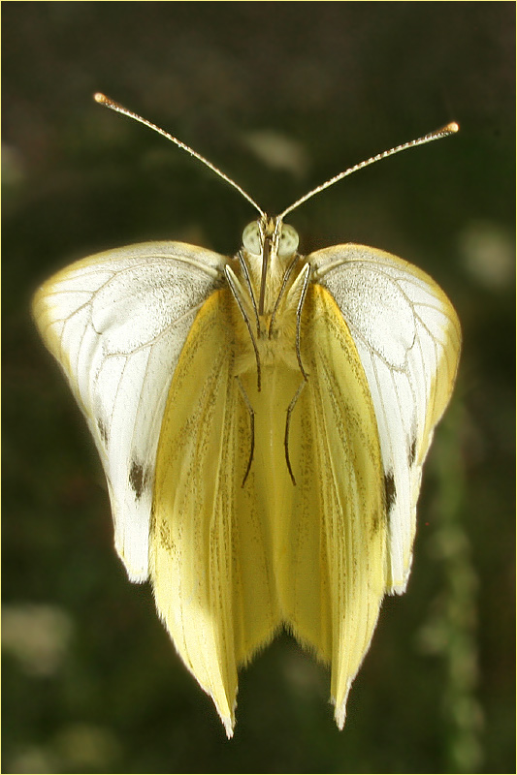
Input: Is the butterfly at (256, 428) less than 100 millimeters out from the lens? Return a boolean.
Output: true
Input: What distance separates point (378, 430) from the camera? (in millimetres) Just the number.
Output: 60
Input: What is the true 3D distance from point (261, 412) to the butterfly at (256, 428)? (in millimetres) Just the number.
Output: 1
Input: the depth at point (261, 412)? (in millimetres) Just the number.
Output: 62
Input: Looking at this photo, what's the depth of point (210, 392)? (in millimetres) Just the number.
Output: 62
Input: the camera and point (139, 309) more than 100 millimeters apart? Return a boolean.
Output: false
